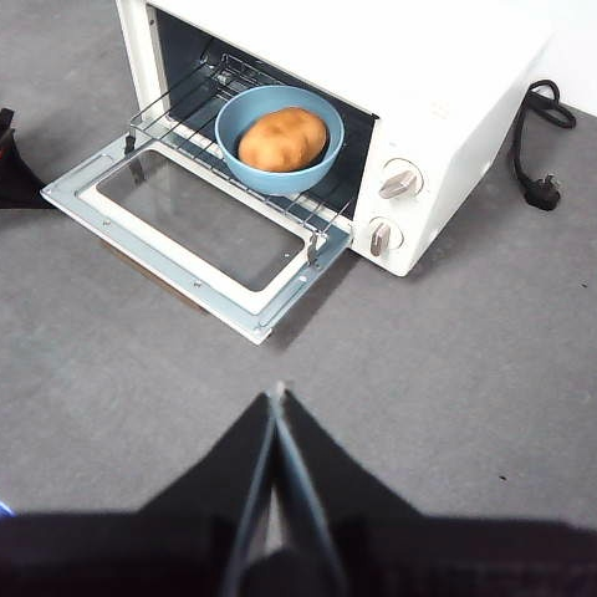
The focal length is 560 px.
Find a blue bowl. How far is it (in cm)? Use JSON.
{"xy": [254, 102], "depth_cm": 54.9}
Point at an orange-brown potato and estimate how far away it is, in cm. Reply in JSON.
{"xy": [287, 137], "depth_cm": 50.8}
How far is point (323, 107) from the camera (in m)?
0.538
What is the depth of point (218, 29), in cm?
48.5
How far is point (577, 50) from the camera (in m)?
0.720
